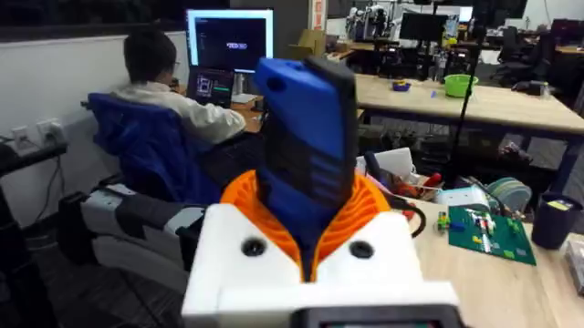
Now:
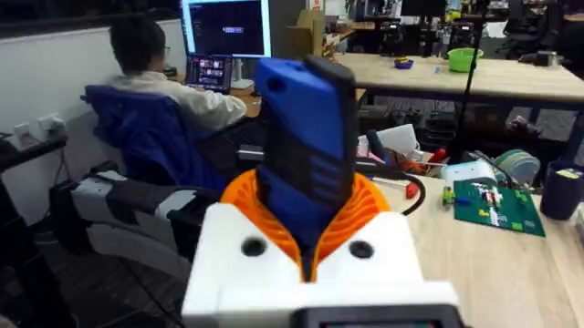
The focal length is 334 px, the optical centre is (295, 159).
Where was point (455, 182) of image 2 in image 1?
[450, 207]
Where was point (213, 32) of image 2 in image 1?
[216, 46]
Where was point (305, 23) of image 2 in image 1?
[306, 42]
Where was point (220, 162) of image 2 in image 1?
[220, 176]
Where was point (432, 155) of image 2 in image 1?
[427, 179]
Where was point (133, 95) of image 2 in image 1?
[136, 105]
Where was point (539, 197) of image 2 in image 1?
[530, 225]
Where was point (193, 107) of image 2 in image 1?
[194, 119]
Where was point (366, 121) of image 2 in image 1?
[363, 141]
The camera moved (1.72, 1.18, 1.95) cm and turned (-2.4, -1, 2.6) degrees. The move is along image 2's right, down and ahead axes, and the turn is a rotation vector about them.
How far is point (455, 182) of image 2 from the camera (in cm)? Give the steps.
Same point in image 1: (450, 207)
Lens distortion: small
Without the rotation = (450, 207) rotated by (2.4, 1, -2.6) degrees = (458, 186)
Disparity in y = 186 - 182 = 4 px, too small to triangulate
Depth ~ 82.6 cm
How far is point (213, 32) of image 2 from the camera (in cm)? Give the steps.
Same point in image 1: (216, 46)
Lens distortion: small
Without the rotation = (216, 46) rotated by (2.4, 1, -2.6) degrees = (216, 34)
Disparity in x = 216 - 213 = 3 px, too small to triangulate
Depth ~ 198.7 cm
